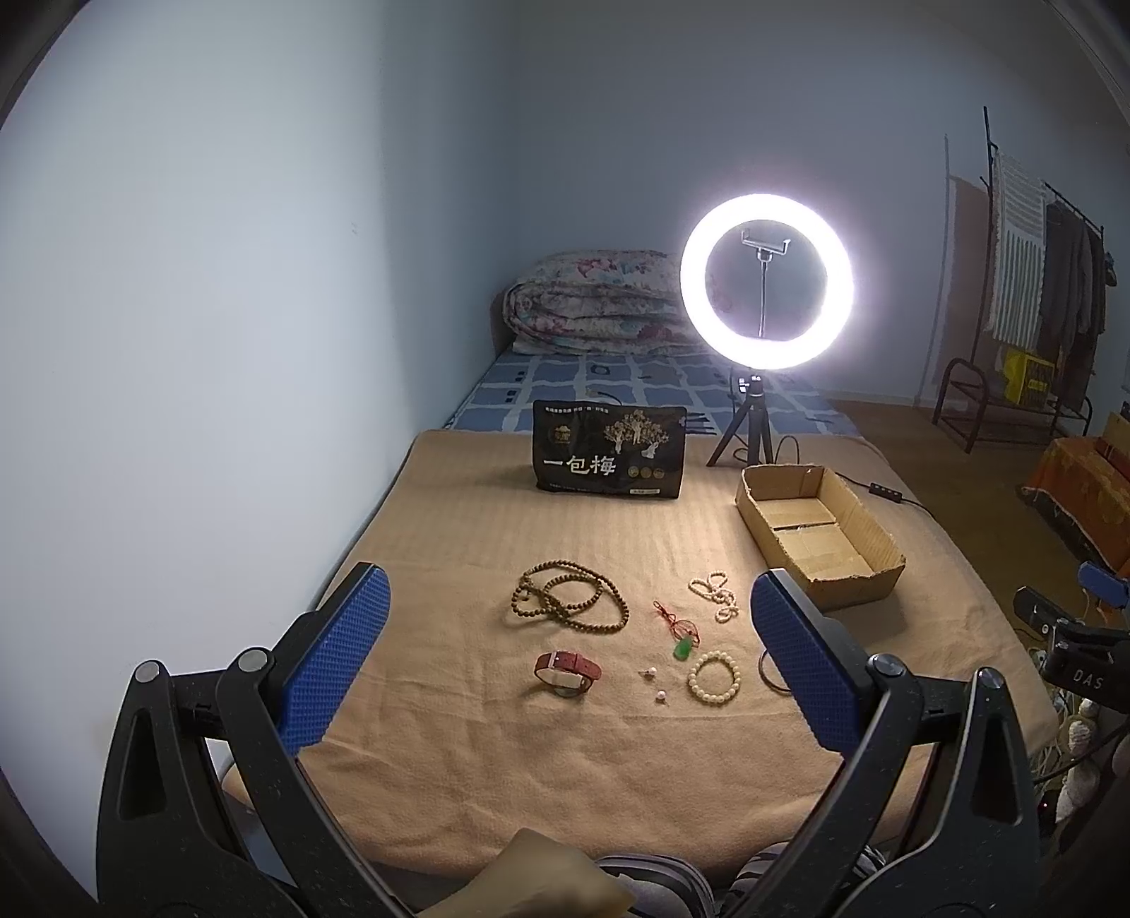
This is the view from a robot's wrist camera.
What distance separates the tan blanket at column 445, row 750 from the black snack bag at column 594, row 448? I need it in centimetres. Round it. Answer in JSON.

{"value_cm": 47}

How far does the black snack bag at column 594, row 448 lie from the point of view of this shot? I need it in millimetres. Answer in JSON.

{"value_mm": 666}

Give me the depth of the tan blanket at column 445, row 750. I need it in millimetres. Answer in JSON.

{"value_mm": 319}

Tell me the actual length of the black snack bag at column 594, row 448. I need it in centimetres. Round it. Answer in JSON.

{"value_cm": 23}

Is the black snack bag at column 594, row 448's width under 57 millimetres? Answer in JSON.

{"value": false}

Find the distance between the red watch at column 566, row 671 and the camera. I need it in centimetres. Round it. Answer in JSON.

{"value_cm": 36}

